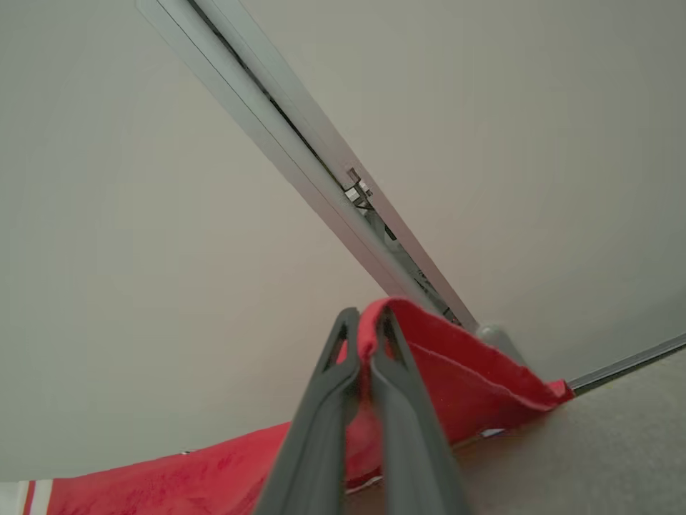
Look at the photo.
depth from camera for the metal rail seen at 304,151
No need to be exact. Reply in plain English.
It's 333 millimeters away.
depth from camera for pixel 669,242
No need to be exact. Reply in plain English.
It's 319 millimeters away.
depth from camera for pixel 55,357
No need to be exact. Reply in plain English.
It's 505 millimeters away.
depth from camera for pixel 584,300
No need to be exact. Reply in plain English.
It's 364 millimeters away.
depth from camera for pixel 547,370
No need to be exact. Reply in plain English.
It's 418 millimeters away.
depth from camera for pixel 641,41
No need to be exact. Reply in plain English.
It's 250 millimeters away.
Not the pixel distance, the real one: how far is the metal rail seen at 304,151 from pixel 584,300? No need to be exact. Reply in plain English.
332 millimeters or so.
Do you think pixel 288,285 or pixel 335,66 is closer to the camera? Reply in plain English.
Closer: pixel 335,66
